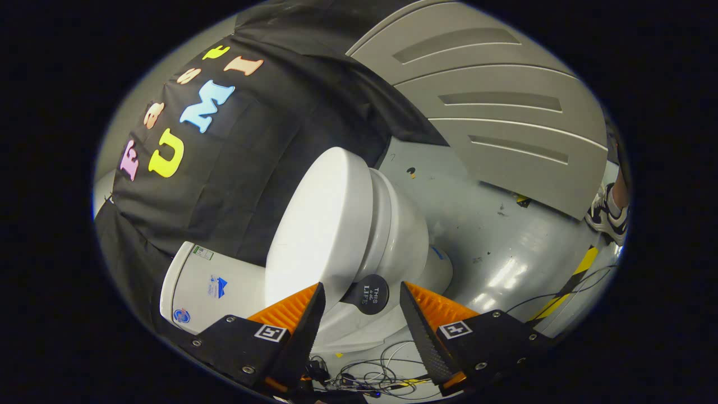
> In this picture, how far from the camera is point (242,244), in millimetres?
952 millimetres.
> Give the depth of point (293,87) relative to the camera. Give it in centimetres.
81.1 centimetres.
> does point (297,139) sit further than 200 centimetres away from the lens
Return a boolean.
False
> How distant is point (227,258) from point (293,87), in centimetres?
109.3 centimetres.
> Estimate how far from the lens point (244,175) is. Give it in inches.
34.1 inches.
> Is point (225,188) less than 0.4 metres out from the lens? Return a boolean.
False
